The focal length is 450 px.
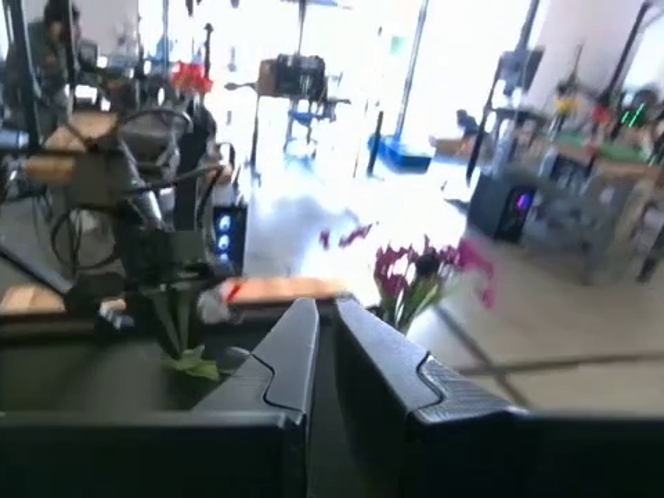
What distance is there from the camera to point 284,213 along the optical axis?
12.729 feet

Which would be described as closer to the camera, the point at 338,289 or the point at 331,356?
the point at 331,356

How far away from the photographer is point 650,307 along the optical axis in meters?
2.985

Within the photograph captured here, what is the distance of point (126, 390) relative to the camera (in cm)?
74.2

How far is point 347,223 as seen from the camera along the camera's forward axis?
12.482 ft

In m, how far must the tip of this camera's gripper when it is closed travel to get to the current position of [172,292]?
0.445

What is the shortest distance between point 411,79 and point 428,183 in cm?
113.6

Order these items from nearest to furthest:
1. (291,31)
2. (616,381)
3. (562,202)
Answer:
(616,381) → (562,202) → (291,31)

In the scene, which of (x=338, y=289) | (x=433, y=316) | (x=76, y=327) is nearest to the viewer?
(x=76, y=327)

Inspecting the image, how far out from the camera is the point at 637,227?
10.994 ft

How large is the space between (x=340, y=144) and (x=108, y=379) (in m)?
4.778

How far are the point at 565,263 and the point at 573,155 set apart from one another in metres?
0.790

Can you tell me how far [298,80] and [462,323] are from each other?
9.179ft

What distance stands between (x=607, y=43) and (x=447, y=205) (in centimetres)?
183.2

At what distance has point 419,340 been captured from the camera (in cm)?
241.6

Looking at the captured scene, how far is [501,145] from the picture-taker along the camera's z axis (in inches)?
162.72

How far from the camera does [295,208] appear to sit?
404.8cm

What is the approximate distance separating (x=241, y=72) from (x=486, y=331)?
3.266 meters

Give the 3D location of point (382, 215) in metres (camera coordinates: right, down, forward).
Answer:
(0.444, -0.307, 4.095)

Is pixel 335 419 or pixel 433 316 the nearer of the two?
pixel 335 419

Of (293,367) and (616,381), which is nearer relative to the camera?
(293,367)

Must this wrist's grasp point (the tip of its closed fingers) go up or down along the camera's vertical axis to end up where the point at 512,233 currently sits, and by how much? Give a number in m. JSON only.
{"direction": "up", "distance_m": 0.148}

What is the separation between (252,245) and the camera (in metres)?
3.266

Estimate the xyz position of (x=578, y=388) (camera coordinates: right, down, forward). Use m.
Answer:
(1.151, 0.651, 2.205)

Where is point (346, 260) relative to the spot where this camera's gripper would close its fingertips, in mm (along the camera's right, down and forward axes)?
(95, 64, 3070)

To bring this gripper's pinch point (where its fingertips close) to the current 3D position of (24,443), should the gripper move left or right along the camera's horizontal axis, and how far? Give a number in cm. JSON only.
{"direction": "left", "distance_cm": 2.3}

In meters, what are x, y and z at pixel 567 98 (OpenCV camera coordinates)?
(1.886, -1.207, 3.749)
